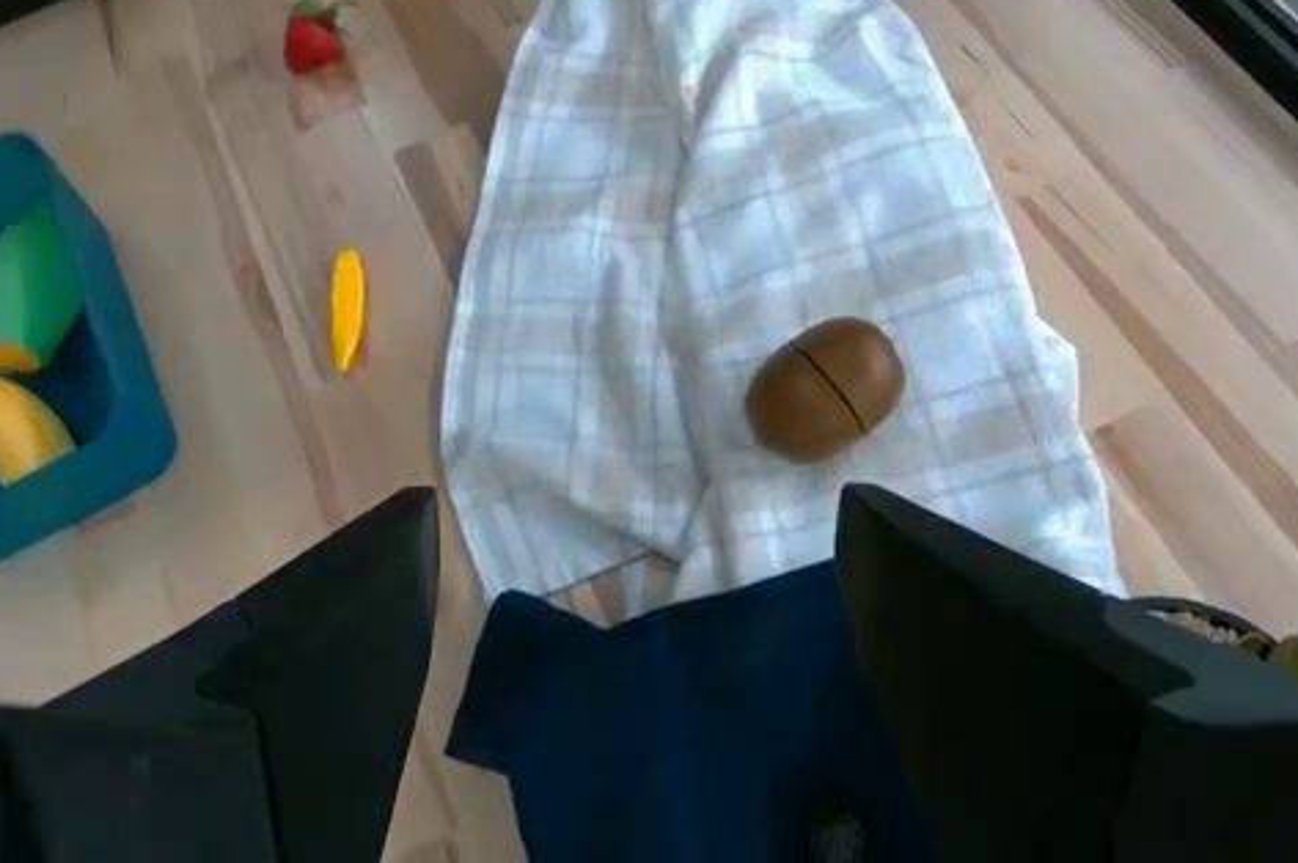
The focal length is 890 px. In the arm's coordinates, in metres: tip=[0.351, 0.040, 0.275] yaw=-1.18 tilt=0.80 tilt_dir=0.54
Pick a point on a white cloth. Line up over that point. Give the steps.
White cloth: pixel (741, 193)
Going straight down, the gripper lands at: (693, 686)
Gap right in the image ~ 0.035 m
Gap up in the image ~ 0.225 m
Image right, in the arm's axes = (cos(yaw), sin(yaw)) = (cos(-1.18), sin(-1.18)) = (0.381, -0.925)
Image up, in the arm's axes = (-sin(yaw), cos(yaw)) = (0.925, 0.381)
Move = gap right * image right + gap up * image up = 0.035 * (0.381, -0.925) + 0.225 * (0.925, 0.381) = (0.221, 0.053) m
New position = tip + move = (0.351, 0.040) + (0.221, 0.053) = (0.572, 0.093) m
Length of the move = sqrt(0.221**2 + 0.053**2) = 0.227 m
Already lined up (within 0.02 m)? 0.227 >= 0.02, so no
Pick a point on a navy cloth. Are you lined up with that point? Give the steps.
Navy cloth: pixel (677, 729)
Going straight down, the gripper lands at: (693, 686)
Gap right in the image ~ -0.006 m
Gap up in the image ~ -0.016 m
Image right, in the arm's axes = (cos(yaw), sin(yaw)) = (cos(-1.18), sin(-1.18)) = (0.381, -0.925)
Image up, in the arm's axes = (-sin(yaw), cos(yaw)) = (0.925, 0.381)
Move = gap right * image right + gap up * image up = -0.006 * (0.381, -0.925) + (-0.016) * (0.925, 0.381) = (-0.017, -0.001) m
New position = tip + move = (0.351, 0.040) + (-0.017, -0.001) = (0.334, 0.039) m
Length of the move = sqrt((-0.017)**2 + (-0.001)**2) = 0.017 m
Lined up (within 0.02 m)? 0.017 < 0.02, so yes
